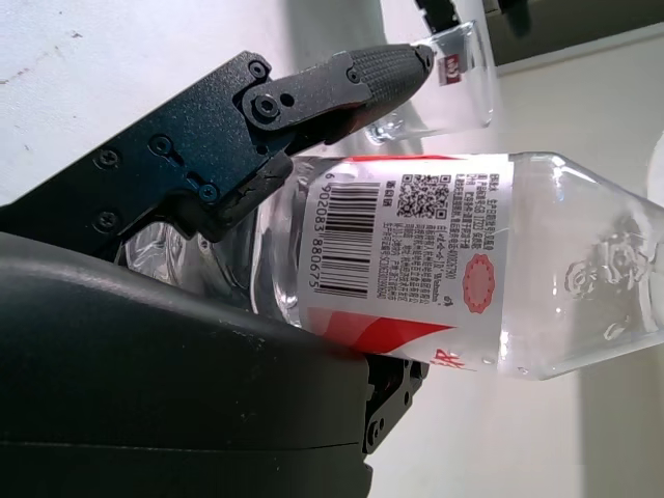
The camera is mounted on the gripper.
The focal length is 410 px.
Query: Where along the depth axis is pixel (270, 26), counting from the camera? Roughly is fine. Don't use digits.
Result: Eight inches.
Query: what depth is pixel (234, 34) at
Roughly is fine. Don't use digits.
Result: Seven inches.
Query: From the camera, how far is pixel (282, 46)? Roughly is fine. Don't use digits.
Result: Eight inches.
Query: Pixel (270, 26) to pixel (234, 34), how far? Roughly is fine. Don't use digits.
Result: One inch.
